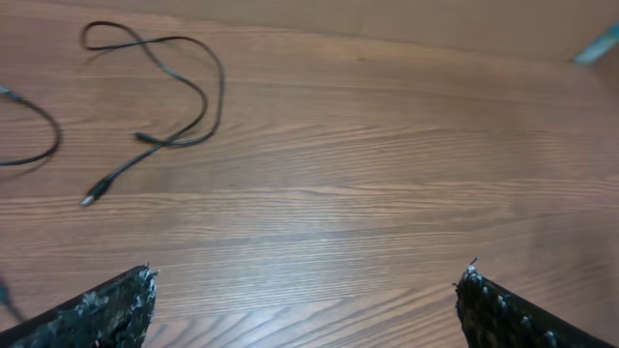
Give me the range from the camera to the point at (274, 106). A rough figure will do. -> That's 54 centimetres.
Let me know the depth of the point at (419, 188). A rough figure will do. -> That's 53 centimetres.
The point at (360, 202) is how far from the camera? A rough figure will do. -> Maybe 49 centimetres.
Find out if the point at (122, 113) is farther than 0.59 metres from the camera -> No.
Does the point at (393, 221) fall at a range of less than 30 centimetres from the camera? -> No.
